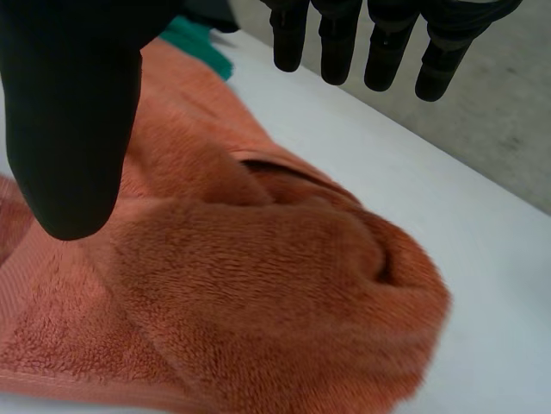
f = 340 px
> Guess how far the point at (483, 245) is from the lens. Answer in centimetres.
Looks like 37.6 centimetres.
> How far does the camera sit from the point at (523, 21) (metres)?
Looks like 0.540 metres.
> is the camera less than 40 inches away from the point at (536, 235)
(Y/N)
Y
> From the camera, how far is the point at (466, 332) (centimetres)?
It's roughly 25.1 centimetres from the lens.
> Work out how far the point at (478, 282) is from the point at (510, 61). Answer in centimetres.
My estimate is 45.0 centimetres.
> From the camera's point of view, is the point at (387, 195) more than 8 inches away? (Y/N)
Y
